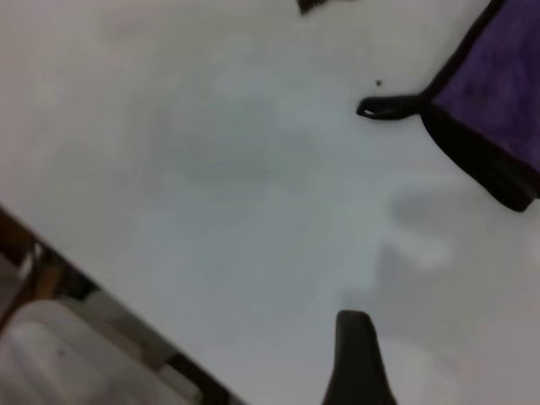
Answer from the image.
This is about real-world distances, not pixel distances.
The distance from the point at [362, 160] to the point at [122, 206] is 0.186 m.
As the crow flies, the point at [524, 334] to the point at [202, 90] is 0.276 m.
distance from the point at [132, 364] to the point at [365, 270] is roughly 0.187 m
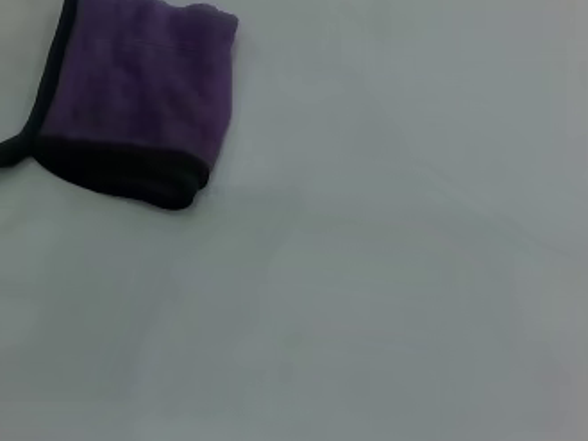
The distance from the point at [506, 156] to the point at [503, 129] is 0.017 m.
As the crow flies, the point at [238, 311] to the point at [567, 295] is 0.158 m.
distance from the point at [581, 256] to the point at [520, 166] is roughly 0.057 m
